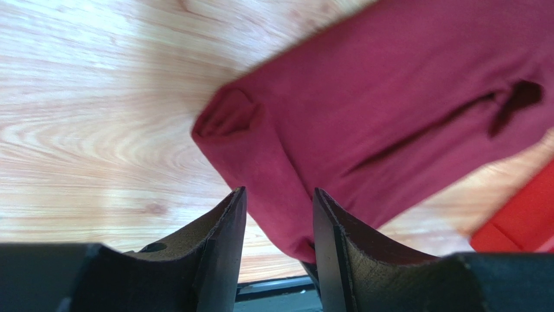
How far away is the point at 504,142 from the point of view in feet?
0.97

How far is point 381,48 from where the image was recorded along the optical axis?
186mm

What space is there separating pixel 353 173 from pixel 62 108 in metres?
0.21

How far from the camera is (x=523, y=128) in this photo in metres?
0.29

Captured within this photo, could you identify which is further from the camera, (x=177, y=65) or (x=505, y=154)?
(x=505, y=154)

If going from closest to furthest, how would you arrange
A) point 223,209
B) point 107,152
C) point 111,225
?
point 223,209 < point 107,152 < point 111,225

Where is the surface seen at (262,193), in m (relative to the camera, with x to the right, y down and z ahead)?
(-0.014, 0.026, 0.215)

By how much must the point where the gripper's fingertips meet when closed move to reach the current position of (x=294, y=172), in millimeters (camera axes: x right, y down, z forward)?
(11, -8, 71)

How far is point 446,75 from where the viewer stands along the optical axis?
0.22 metres

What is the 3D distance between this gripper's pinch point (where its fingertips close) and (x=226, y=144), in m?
0.06

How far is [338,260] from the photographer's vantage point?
0.08 metres

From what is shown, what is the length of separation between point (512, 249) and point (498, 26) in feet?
1.23

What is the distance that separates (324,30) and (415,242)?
36.6cm

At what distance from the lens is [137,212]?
20.3cm

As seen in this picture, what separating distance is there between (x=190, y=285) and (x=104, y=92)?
133mm

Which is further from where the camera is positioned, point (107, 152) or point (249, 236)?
point (249, 236)

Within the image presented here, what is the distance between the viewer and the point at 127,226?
0.21 metres

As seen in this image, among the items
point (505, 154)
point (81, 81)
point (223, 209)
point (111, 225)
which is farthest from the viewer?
point (505, 154)

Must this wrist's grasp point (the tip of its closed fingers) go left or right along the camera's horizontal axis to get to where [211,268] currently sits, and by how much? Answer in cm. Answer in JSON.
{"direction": "left", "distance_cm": 1.7}

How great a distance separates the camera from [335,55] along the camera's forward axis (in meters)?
0.18

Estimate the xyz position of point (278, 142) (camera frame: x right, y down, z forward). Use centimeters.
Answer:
(-0.1, -1.1, 20.2)

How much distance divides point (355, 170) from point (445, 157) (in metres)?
0.10

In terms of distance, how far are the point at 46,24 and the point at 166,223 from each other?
0.484ft

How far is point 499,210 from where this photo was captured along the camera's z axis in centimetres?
45.2

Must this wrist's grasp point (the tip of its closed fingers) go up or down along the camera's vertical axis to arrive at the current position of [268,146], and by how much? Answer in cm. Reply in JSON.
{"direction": "up", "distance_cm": 2.7}

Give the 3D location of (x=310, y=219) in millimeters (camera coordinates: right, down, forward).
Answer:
(27, 53, 250)

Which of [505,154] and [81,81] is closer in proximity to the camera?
[81,81]
